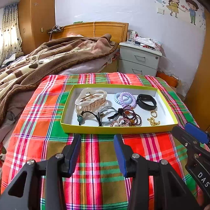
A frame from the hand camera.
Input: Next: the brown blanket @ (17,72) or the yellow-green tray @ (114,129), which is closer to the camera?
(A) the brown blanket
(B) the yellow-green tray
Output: (B) the yellow-green tray
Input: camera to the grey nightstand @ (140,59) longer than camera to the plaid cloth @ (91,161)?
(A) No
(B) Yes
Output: (B) Yes
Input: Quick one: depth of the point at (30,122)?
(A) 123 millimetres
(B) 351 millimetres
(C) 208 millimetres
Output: (C) 208 millimetres
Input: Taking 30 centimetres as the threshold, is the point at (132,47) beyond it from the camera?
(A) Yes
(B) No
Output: (A) Yes
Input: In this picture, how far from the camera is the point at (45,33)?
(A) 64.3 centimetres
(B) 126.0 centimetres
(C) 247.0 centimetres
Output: (B) 126.0 centimetres
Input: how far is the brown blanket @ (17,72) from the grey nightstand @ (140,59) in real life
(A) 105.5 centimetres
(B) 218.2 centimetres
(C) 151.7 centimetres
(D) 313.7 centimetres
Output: (A) 105.5 centimetres
